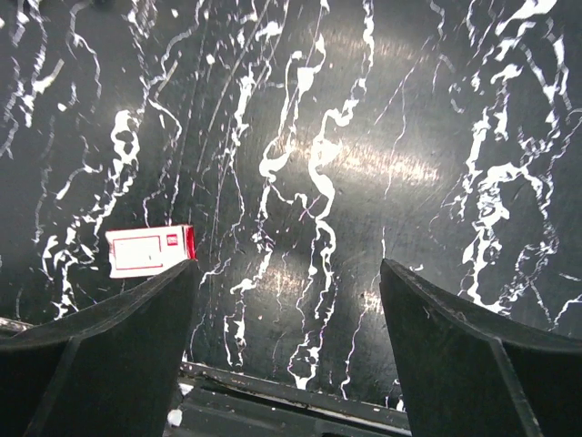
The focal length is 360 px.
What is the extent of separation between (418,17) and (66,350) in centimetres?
31.6

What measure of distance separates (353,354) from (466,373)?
234 millimetres

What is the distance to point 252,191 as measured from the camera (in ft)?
0.973

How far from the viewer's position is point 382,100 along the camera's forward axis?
0.284 metres

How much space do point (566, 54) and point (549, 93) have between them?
3.1 cm

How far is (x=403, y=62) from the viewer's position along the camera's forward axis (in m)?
0.281

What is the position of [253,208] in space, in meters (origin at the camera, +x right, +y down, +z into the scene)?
(-0.032, -0.011, 0.297)

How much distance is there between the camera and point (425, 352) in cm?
10.1

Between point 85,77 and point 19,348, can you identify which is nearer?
point 19,348

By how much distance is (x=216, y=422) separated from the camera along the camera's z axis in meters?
0.313

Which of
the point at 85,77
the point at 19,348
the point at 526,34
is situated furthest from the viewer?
the point at 85,77

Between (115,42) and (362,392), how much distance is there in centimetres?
36.2

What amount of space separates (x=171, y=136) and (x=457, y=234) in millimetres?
249

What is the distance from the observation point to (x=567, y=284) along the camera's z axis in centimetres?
28.1

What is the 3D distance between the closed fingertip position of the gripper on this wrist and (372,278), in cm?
16.1

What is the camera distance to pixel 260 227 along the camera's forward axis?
0.298m

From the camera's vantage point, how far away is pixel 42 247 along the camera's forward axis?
1.030ft

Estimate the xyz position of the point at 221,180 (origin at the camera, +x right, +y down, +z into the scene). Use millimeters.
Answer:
(-58, -35, 298)

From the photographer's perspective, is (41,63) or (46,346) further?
(41,63)

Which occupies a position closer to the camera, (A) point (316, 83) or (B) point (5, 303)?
(A) point (316, 83)

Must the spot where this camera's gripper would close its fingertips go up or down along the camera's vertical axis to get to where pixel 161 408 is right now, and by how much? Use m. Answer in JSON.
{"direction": "down", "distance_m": 0.038}

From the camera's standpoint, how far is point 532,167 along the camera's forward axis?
278 mm

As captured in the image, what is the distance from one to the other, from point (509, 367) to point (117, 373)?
0.270ft

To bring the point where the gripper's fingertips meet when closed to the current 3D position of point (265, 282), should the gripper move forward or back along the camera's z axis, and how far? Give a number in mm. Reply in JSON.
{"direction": "forward", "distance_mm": 151}

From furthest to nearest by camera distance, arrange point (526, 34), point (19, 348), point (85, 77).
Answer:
point (85, 77) → point (526, 34) → point (19, 348)

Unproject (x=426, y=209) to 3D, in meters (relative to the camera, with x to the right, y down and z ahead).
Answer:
(0.108, -0.010, 0.286)

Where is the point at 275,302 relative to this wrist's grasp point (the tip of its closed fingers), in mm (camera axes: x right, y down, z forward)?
(-12, 48, 151)
